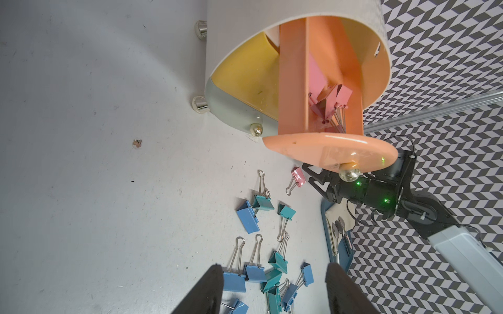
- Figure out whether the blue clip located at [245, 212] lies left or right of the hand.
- Left.
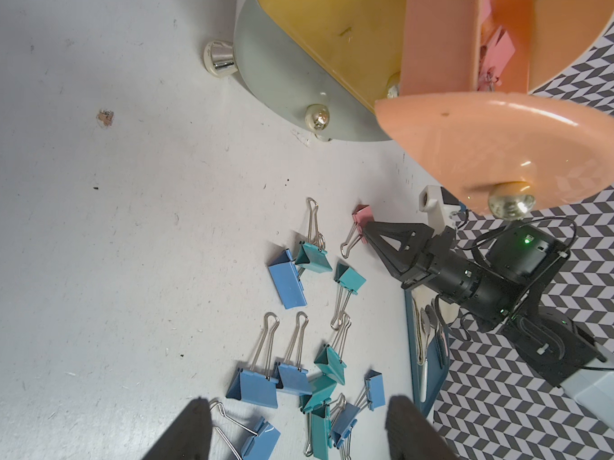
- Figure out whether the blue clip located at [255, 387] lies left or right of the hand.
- Left.
